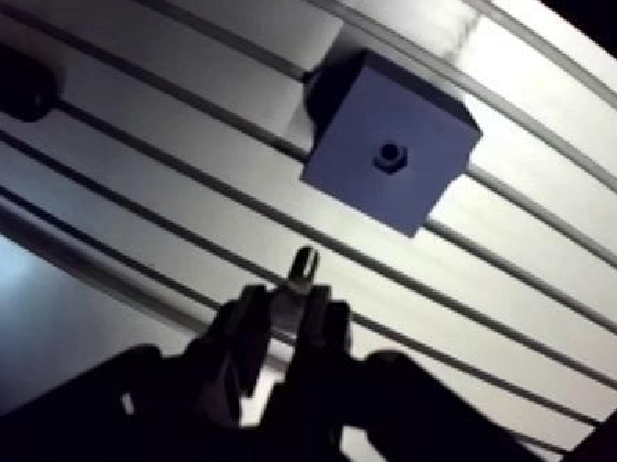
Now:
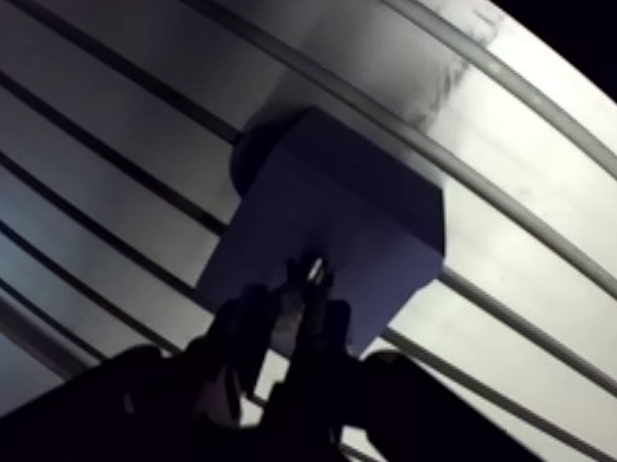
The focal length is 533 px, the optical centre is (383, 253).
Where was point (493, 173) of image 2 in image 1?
[503, 91]
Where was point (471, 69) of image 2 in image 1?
[482, 18]
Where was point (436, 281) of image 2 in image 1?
[464, 175]
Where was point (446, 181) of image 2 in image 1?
[469, 99]
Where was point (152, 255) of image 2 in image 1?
[234, 182]
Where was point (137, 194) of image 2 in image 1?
[222, 132]
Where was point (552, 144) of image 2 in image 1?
[543, 67]
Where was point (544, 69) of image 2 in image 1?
[533, 14]
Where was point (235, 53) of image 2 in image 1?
[306, 14]
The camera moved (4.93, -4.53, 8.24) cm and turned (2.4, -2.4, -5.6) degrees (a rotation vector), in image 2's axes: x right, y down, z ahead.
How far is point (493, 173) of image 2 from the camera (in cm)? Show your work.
Match in image 1: (503, 91)
Lens distortion: too large to triangulate
Depth ≈ 25.0 cm
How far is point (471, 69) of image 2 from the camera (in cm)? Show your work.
Match in image 1: (482, 18)
Lens distortion: too large to triangulate
Depth ≈ 22.9 cm
